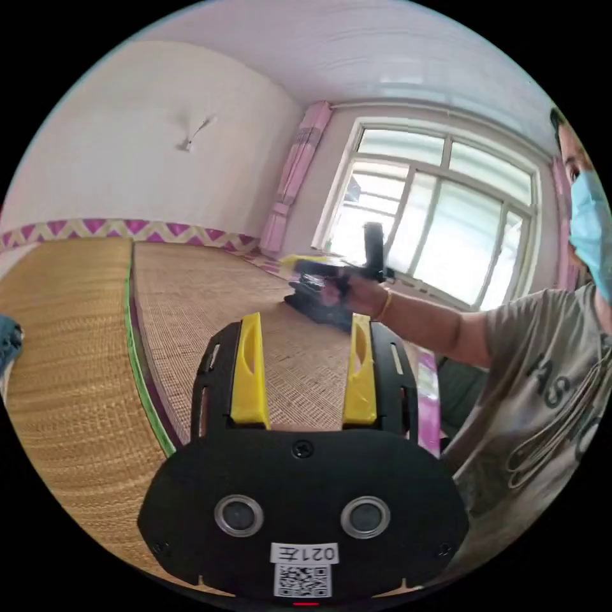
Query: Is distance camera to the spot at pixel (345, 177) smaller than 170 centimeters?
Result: No.
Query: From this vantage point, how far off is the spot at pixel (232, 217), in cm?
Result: 254.6 centimeters.
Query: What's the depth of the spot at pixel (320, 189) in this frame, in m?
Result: 2.571 meters.
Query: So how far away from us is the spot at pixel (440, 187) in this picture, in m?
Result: 1.836 meters.
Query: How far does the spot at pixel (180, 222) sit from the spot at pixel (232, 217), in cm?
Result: 86.1 centimeters.
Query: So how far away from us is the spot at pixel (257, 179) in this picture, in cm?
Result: 249.0 centimeters.
